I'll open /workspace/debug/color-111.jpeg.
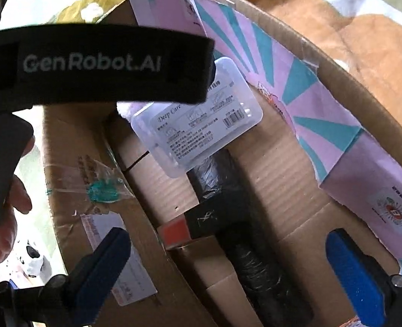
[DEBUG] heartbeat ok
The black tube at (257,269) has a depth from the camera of 0.132 meters.
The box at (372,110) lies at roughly 0.063 meters from the camera.
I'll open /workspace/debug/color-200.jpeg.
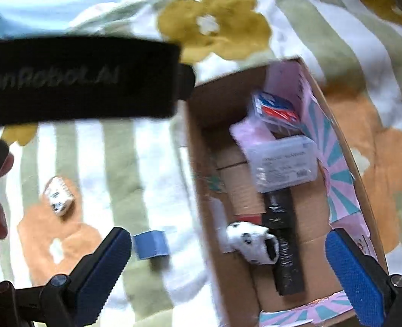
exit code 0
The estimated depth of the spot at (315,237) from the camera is 0.261 meters.
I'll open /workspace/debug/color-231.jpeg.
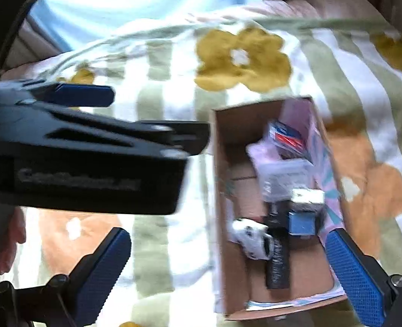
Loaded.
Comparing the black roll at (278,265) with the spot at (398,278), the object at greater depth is the black roll at (278,265).
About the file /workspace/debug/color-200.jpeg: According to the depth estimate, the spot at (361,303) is 0.063 meters from the camera.
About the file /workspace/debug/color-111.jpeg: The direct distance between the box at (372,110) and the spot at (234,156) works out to 0.120 meters.
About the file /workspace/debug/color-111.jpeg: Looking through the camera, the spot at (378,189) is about 0.080 meters away.
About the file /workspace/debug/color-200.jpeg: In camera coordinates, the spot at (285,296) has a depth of 0.241 meters.
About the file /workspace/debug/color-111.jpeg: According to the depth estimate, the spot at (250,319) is 0.138 meters from the camera.
